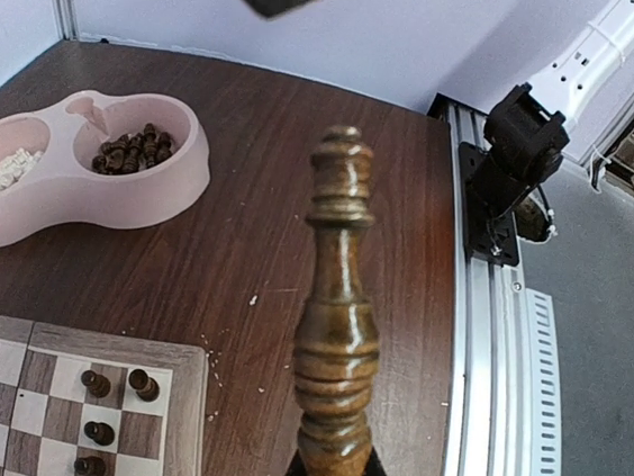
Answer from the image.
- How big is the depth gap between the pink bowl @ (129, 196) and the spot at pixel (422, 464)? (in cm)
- roughly 5.8 cm
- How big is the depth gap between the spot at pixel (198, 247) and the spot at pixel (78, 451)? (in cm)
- roughly 14.2 cm
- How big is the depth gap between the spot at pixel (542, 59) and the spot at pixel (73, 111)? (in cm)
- roughly 12.0 cm
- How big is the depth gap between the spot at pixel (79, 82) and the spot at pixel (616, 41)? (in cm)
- roughly 20.5 cm
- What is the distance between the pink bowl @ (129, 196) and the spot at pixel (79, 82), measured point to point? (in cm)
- roughly 30.8 cm
